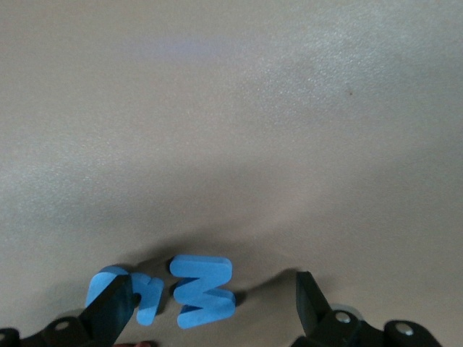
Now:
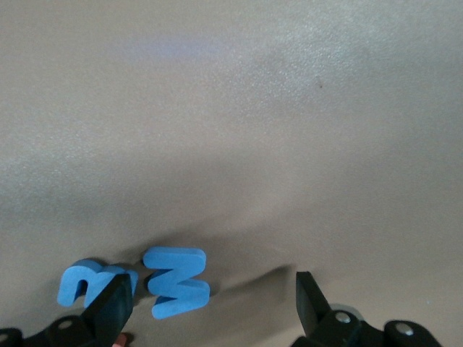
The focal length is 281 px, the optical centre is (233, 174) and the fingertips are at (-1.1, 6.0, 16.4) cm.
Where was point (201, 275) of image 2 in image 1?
[227, 284]
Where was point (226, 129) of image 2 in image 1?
[253, 137]
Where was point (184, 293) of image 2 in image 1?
[210, 302]
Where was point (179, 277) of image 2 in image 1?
[205, 286]
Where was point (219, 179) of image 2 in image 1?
[246, 187]
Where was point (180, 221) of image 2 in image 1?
[206, 229]
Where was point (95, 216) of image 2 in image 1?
[123, 223]
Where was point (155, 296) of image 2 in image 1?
[181, 304]
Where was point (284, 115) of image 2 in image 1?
[313, 122]
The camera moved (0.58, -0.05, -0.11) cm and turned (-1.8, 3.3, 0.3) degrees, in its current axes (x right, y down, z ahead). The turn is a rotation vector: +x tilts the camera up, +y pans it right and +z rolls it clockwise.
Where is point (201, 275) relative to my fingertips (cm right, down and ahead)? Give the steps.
In image 1: (227, 284)
Lens distortion: small
Corrected for the turn = (227, 284) rotated by (1.8, -3.3, -0.3) degrees = (211, 274)
Disparity in x = 211 - 201 = 10 px
Pixels from centre = 211 - 233 = -22 px
Depth = (focal length * move right - pixels from centre * move ahead) / disparity = (281 * 0.58 - (-22) * (-0.11)) / 10 = (162.98 - 2.42) / 10 = 160.56 / 10 = 16.1 cm
Right of the camera = (x - centre x) * depth / focal length = (201 - 233) * 16.1 / 281 = -1.8 cm
Down from the camera = (y - centre y) * depth / focal length = (275 - 174) * 16.1 / 281 = 5.8 cm
Offset = (right, down, depth) - fingertips = (-1.8, 5.8, 16.1) - (-1.1, 6.0, 16.4) = (-0.7, -0.2, -0.3) cm
Between the fingers? yes
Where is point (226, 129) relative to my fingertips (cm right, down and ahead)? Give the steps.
In image 1: (253, 137)
Lens distortion: small
Corrected for the turn = (253, 137) rotated by (1.8, -3.3, -0.3) degrees = (237, 128)
Disparity in x = 237 - 226 = 11 px
Pixels from centre = 237 - 233 = 4 px
Depth = (focal length * move right - pixels from centre * move ahead) / disparity = (281 * 0.58 - 4 * (-0.11)) / 11 = (162.98 - (-0.44)) / 11 = 163.42 / 11 = 14.9 cm
Right of the camera = (x - centre x) * depth / focal length = (226 - 233) * 14.9 / 281 = -0.4 cm
Down from the camera = (y - centre y) * depth / focal length = (129 - 174) * 14.9 / 281 = -2.4 cm
Offset = (right, down, depth) - fingertips = (-0.4, -2.4, 14.9) - (-1.1, 6.0, 16.4) = (0.7, -8.4, -1.5) cm
Between the fingers? no
